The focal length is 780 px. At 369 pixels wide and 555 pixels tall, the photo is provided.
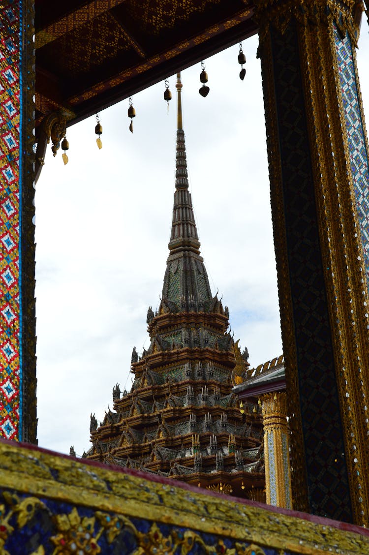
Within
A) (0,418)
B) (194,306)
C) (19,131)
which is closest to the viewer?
(0,418)

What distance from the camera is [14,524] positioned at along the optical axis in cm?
144

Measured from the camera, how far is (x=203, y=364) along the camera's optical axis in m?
26.6

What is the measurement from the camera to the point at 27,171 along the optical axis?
134 inches

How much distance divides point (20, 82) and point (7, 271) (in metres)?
0.97

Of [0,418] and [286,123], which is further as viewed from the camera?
[286,123]

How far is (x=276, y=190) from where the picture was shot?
444 cm

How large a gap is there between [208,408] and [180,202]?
990 cm

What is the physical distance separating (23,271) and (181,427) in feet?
74.3

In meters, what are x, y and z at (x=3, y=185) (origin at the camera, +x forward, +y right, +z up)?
(3.25, -0.76, 0.38)

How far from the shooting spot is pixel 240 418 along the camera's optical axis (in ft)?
81.7

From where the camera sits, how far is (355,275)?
13.5 ft

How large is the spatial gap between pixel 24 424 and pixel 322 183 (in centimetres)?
214

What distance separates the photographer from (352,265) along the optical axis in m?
4.12

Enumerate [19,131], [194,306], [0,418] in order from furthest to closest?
[194,306] → [19,131] → [0,418]

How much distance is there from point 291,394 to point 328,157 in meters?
1.34

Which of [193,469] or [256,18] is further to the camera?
[193,469]

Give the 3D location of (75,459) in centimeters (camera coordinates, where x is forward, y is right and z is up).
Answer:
(167, -23, -39)

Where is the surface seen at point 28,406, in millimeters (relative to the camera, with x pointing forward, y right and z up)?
(2975, -598, -492)

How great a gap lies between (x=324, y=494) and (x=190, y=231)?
2717cm

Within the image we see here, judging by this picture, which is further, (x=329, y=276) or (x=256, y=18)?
(x=256, y=18)

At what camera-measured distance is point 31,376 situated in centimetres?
303

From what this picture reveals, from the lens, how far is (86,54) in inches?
244
